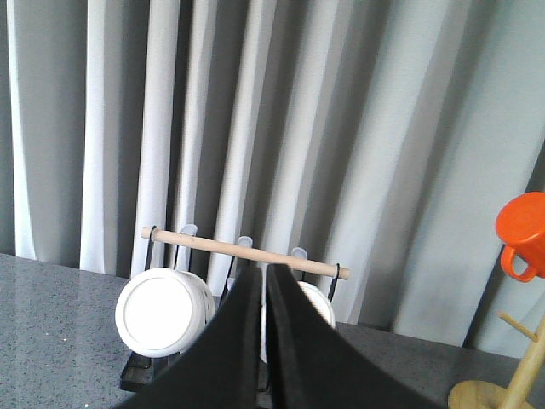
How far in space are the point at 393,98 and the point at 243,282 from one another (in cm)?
49.4

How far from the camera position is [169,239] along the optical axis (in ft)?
1.613

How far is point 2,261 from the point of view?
2.224 ft

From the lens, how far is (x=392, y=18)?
538 mm

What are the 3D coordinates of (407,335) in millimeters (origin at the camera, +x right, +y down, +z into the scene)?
(220, 241, 690)

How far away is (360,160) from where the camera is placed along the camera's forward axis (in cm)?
59.2

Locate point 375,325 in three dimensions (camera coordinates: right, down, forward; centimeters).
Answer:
(17.5, 23.4, 71.8)

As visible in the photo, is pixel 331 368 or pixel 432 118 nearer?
pixel 331 368

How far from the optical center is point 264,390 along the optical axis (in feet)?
0.310

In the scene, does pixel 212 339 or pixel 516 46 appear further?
pixel 516 46

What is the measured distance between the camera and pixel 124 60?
0.580m

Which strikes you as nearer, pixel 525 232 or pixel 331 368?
pixel 331 368

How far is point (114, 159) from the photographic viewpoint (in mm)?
622

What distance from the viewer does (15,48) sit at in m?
0.557

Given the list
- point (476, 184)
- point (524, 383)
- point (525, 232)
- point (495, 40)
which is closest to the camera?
point (525, 232)

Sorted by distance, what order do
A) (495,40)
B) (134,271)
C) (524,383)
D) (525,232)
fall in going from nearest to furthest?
1. (525,232)
2. (524,383)
3. (495,40)
4. (134,271)

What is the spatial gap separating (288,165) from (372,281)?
0.256m

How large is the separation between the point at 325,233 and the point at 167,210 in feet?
0.817

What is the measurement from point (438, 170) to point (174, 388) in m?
0.620

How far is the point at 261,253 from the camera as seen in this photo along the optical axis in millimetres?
491

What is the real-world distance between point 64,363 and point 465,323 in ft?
1.869

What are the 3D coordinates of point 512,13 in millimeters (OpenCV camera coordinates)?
(298, -216, 526)

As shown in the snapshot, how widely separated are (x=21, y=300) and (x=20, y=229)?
12.5cm
